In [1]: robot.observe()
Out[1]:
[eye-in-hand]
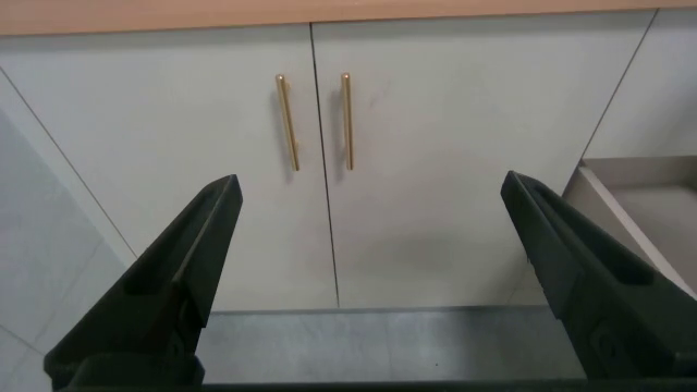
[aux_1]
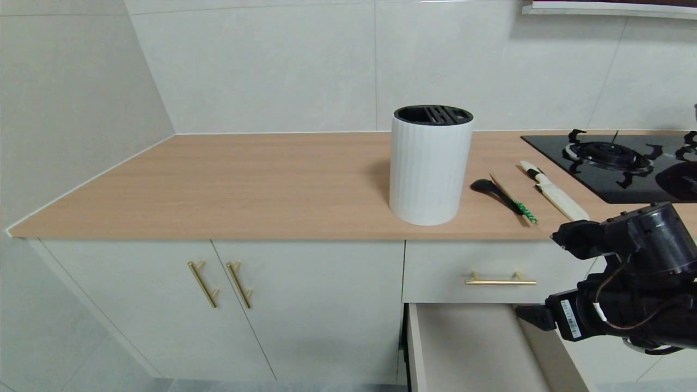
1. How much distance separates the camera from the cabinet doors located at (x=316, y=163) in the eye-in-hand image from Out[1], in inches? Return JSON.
{"result_in": 20.9}
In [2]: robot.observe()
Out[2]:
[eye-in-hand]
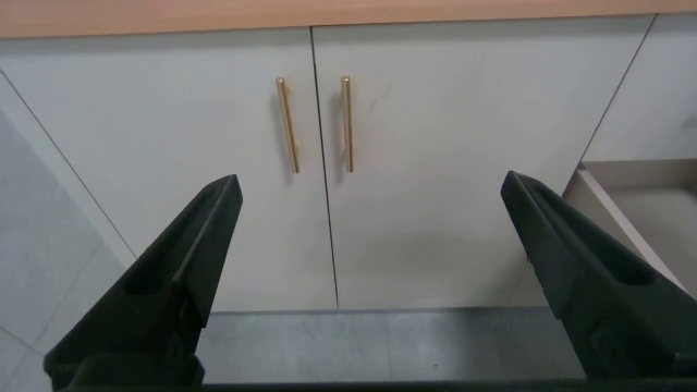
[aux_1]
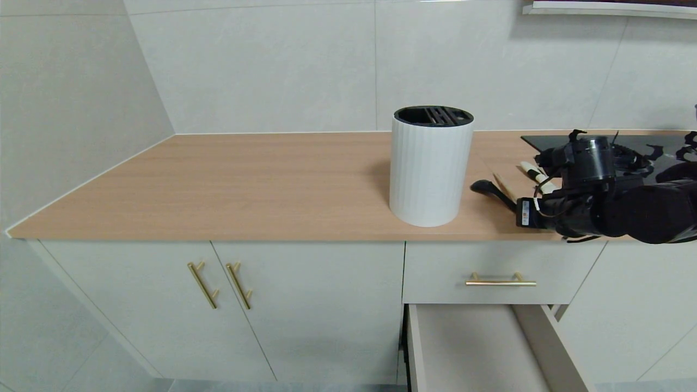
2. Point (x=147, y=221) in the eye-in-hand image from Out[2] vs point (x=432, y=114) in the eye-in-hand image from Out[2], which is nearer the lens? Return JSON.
{"result": "point (x=432, y=114) in the eye-in-hand image from Out[2]"}
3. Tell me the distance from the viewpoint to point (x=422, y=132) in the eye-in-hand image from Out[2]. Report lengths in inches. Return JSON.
{"result_in": 19.4}
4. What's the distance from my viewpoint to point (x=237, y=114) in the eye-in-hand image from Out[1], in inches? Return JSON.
{"result_in": 18.5}
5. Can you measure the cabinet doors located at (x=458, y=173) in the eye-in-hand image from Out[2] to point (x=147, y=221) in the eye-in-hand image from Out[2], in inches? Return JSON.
{"result_in": 20.7}
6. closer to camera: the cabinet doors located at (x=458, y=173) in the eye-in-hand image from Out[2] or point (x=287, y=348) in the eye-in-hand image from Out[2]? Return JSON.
{"result": "cabinet doors located at (x=458, y=173) in the eye-in-hand image from Out[2]"}
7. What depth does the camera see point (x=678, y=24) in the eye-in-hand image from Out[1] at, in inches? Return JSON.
{"result_in": 15.7}
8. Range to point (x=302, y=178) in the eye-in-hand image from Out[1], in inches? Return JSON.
{"result_in": 21.6}
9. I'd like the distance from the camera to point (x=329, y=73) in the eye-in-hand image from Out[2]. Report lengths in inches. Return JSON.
{"result_in": 16.9}
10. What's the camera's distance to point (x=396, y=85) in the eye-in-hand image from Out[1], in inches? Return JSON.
{"result_in": 17.5}
